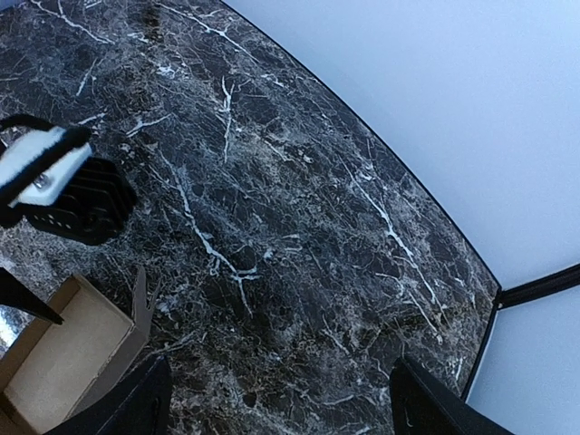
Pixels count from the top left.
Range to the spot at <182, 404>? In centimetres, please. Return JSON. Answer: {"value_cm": 26.3}
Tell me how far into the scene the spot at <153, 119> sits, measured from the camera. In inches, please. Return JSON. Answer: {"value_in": 15.0}
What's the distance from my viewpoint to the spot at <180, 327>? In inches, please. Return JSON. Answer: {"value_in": 11.6}
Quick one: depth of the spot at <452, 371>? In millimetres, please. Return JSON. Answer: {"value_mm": 401}
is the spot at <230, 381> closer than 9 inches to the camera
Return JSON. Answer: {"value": false}
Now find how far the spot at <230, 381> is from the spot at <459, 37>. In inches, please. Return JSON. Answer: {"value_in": 22.2}
